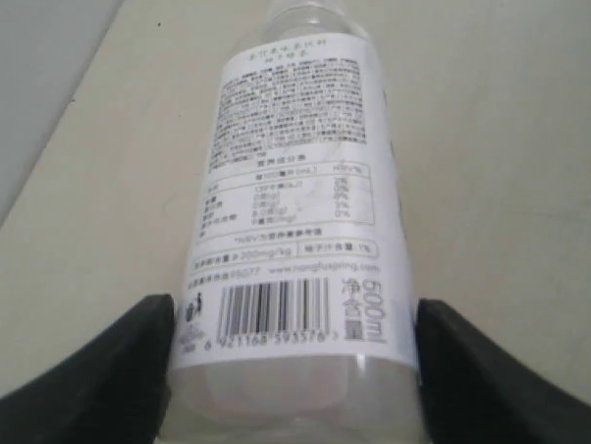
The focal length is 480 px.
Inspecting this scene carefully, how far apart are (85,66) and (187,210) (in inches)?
4.48

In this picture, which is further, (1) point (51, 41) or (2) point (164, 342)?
(1) point (51, 41)

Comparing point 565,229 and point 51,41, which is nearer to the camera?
point 565,229

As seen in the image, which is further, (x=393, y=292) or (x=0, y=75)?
(x=0, y=75)

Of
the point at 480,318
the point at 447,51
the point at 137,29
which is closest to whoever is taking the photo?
the point at 480,318

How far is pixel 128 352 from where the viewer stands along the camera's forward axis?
0.320 ft

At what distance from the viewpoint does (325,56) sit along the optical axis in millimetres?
133

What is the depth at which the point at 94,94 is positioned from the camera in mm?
269

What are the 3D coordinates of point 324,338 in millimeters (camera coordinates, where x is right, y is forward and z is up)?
(6, 95, -23)

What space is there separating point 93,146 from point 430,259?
0.183 m

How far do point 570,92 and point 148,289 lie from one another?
0.205 meters

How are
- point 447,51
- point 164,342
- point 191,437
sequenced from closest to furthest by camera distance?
point 191,437 → point 164,342 → point 447,51

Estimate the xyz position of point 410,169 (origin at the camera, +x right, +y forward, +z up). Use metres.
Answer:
(0.051, 0.212, 0.023)

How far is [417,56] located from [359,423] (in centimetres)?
18.1

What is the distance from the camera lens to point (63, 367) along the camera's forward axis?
0.084 m

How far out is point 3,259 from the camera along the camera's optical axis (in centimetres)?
25.6

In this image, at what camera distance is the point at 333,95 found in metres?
0.126

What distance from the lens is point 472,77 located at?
21.4cm

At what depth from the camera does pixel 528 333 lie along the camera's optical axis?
0.185 m

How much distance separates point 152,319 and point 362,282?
48 mm

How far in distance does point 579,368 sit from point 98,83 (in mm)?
266

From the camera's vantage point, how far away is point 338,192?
0.112 m

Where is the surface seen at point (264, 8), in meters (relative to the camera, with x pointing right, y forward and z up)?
(-0.016, 0.254, 0.113)
